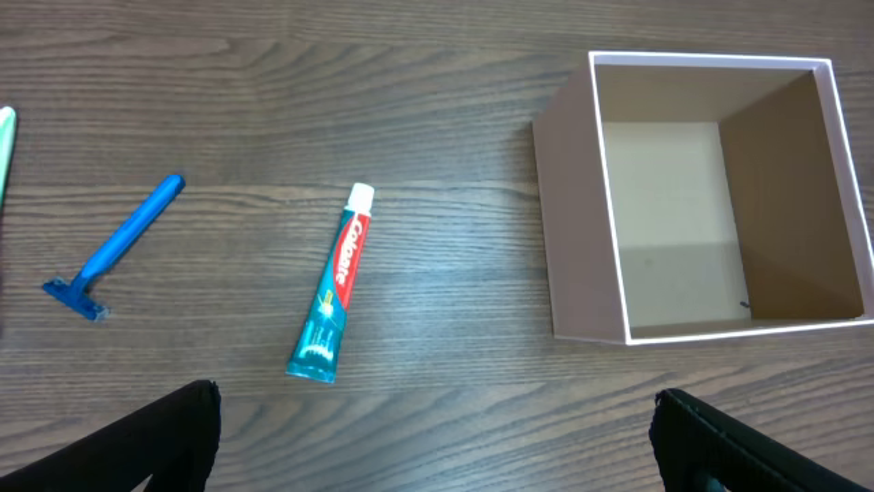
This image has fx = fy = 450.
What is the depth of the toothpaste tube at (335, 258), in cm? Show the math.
Actual span ≈ 13.8 cm
Endpoints: (309, 377), (351, 191)
Span in the image = √((351 - 309)² + (377 - 191)²) = 191 px
Distance from the camera = focal length × actual span / span in the image = 450 × 13.8 / 191 = 32.5 cm
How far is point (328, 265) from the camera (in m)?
0.322
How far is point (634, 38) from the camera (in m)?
0.415
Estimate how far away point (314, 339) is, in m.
0.314
